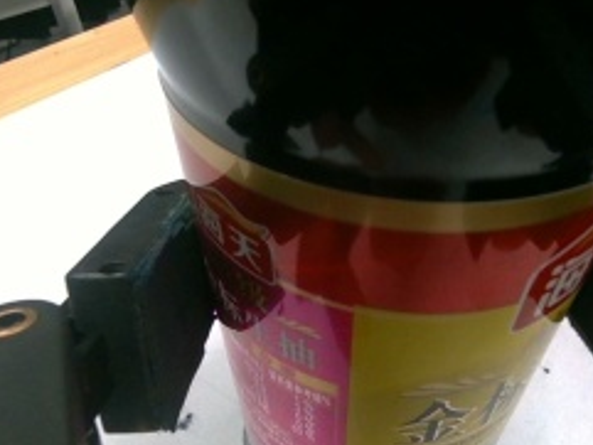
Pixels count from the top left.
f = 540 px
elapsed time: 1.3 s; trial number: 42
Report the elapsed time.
1.3 s
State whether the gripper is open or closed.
The gripper is open, with its jaws apart around the bottle.
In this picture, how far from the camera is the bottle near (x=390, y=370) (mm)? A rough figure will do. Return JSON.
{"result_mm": 75}
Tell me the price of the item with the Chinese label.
Can't tell from the photo.
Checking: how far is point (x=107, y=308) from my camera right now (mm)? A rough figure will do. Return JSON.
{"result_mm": 77}
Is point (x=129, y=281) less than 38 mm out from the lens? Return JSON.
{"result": false}
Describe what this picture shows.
A close-up of a dark bottle with a red, yellow and pink label bearing Chinese characters, with black gripper parts beside it and a white surface behind.
